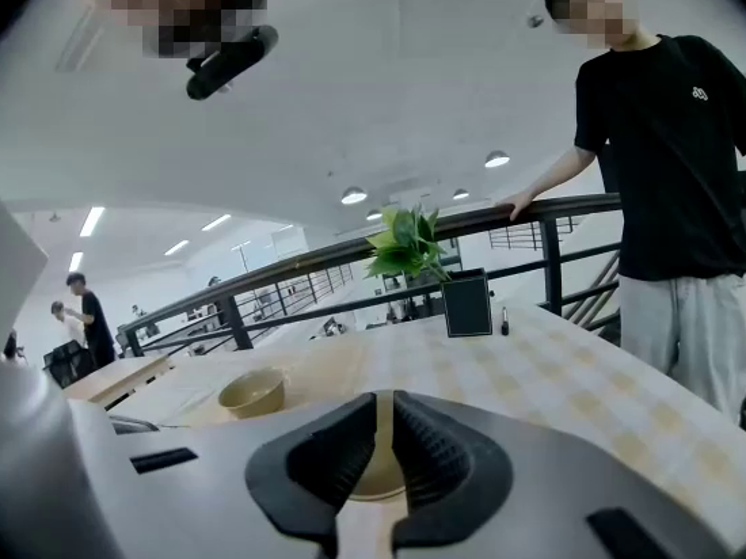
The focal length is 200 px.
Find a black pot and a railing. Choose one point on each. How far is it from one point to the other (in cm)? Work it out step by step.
Black pot: pixel (467, 304), depth ≈ 36.3 cm
Railing: pixel (552, 215), depth ≈ 60.0 cm
Offset across the image ≈ 56.5 cm
Depth offset = 60.0 - 36.3 = 23.7 cm
Total distance = sqrt(offset across the image^2 + depth offset^2) = sqrt(56.5^2 + 23.7^2) = 61.3 cm
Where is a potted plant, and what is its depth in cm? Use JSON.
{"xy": [410, 247], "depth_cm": 34.5}
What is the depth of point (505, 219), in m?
0.633
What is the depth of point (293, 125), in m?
2.549
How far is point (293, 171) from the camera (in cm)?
362.2
